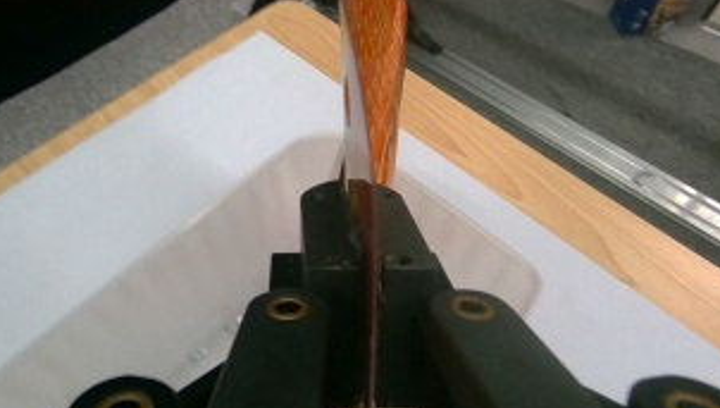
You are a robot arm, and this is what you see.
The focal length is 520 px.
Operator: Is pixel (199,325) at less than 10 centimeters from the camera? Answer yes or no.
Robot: No
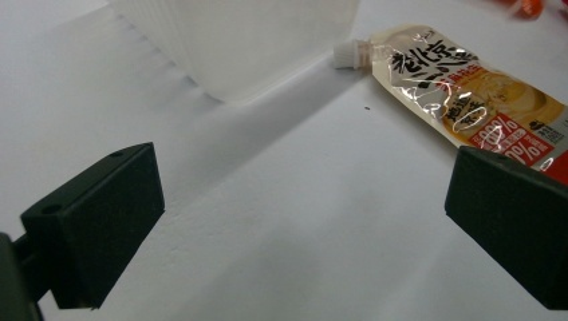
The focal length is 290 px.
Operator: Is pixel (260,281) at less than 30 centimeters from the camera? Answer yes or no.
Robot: Yes
